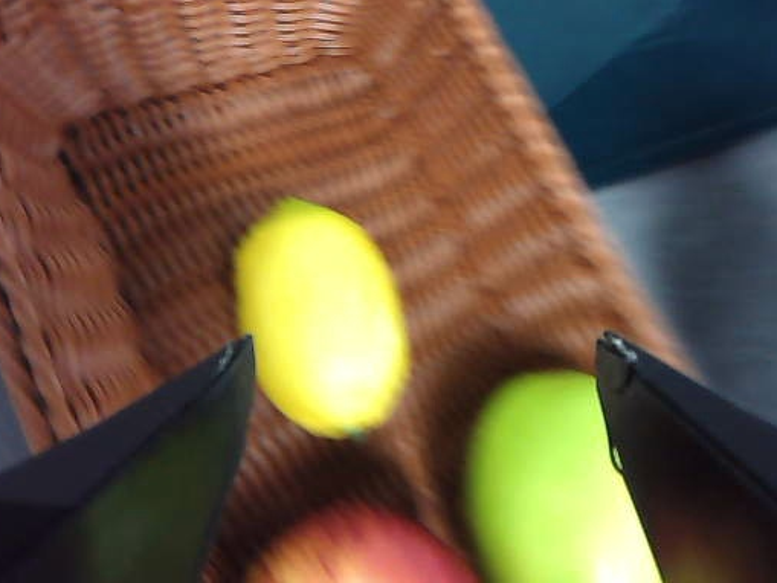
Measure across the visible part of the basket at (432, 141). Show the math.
True size ~ 20.1 cm
Edge pixels: (4, 377), (529, 86)
Apparent size = sqrt((529 - 4)**2 + (377 - 86)**2) = 600 px
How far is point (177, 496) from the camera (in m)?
0.097
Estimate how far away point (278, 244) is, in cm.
23.0
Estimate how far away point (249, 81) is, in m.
0.299
